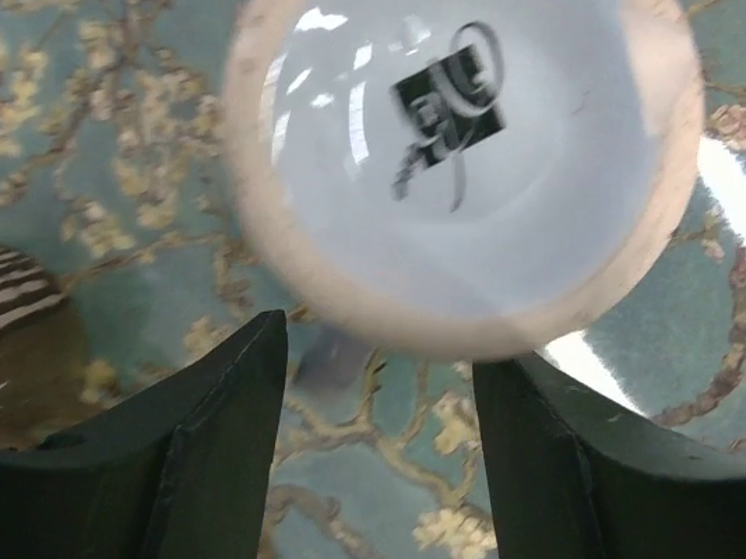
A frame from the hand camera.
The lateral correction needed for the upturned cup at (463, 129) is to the right.
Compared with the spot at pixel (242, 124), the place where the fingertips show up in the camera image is lower.
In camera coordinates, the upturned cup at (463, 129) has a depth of 89 millimeters.
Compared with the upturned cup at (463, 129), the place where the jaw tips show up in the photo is lower.
